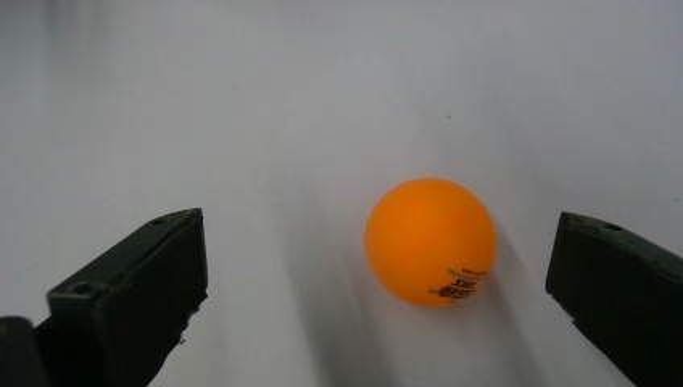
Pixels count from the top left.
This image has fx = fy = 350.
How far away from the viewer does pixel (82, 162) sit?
17.2 cm
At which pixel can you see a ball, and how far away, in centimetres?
(430, 241), 9.6 cm
